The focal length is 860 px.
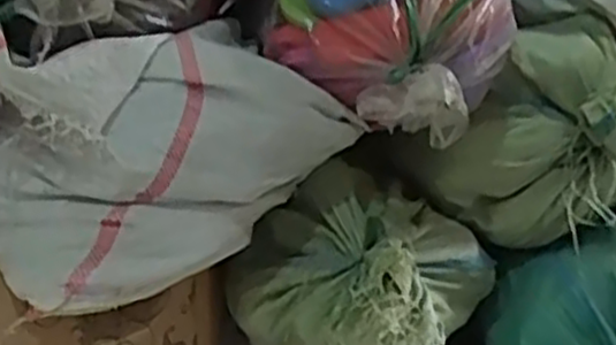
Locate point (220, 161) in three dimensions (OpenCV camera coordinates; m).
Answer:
(-0.090, -0.011, 0.877)

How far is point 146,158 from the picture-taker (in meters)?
0.844

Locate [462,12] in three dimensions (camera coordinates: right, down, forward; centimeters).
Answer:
(15.9, -16.6, 90.7)

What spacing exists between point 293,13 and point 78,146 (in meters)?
0.271

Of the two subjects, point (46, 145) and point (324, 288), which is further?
point (324, 288)

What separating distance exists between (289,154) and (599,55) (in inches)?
16.08

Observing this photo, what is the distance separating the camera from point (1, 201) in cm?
87.1

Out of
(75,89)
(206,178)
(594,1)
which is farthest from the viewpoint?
(594,1)

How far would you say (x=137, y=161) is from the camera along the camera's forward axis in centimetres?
84.2

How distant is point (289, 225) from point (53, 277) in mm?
350

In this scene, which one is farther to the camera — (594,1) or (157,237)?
(594,1)

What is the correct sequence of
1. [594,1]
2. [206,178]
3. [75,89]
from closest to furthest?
[75,89], [206,178], [594,1]

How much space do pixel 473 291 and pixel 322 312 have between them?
219mm

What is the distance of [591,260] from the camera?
3.509 ft

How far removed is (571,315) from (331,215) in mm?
313

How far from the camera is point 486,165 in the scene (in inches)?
40.56

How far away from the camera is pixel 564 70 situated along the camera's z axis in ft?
3.447

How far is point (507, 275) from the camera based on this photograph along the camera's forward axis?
1.145 metres

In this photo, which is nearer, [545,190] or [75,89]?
[75,89]

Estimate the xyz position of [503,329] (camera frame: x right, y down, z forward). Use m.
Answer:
(0.247, 0.200, 1.109)

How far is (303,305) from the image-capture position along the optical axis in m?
0.995

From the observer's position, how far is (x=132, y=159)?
83.8 cm

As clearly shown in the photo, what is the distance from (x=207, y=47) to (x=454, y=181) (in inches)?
14.05
